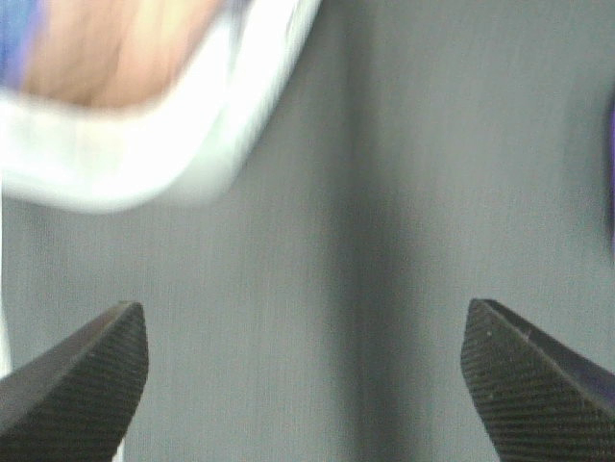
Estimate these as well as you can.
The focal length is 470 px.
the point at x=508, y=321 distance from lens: 103mm.
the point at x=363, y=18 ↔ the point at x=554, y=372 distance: 374mm.
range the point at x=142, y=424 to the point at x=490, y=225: 332mm.
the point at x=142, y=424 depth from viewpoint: 395mm.
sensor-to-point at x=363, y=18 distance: 405mm.
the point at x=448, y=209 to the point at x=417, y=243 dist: 38mm.
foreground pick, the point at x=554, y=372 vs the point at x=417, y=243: The point at x=554, y=372.
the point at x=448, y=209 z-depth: 398mm.
